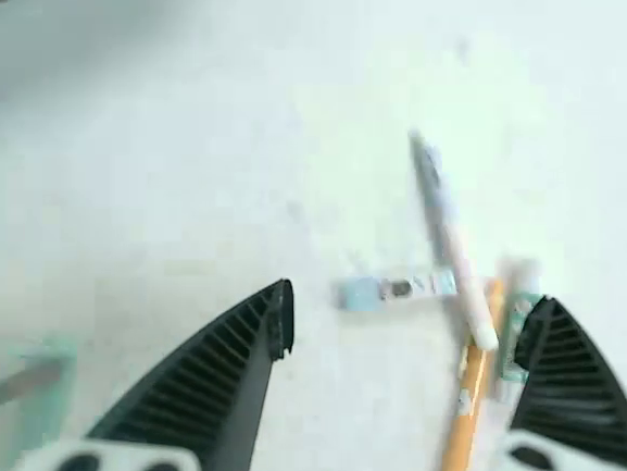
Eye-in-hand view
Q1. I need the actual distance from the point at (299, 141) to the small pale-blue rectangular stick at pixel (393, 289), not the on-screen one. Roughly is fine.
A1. 4 inches

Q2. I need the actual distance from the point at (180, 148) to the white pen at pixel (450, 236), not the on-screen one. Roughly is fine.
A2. 7 inches

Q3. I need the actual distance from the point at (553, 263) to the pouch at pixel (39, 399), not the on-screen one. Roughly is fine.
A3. 12 inches

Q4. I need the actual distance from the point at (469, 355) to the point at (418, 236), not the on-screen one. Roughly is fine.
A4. 3 inches

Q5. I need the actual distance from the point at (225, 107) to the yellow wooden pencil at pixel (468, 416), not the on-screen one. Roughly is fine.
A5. 9 inches

